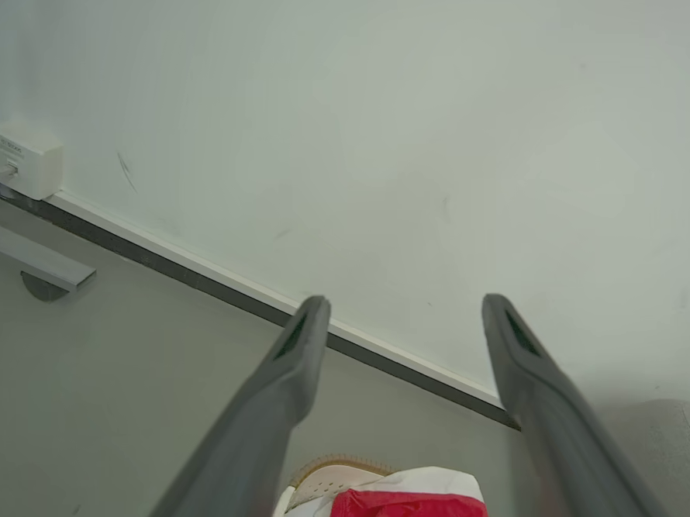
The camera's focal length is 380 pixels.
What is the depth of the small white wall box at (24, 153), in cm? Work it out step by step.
Real span ≈ 10.9 cm
Opposite edges: (24, 123), (24, 194)
Apparent span = 194 − 123 = 71 px
Distance from the camera = focal length × real span ÷ apparent span = 380 × 10.9 ÷ 71 = 58.3 cm
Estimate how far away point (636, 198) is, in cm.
54.1
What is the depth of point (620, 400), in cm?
77.2
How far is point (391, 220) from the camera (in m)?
0.601
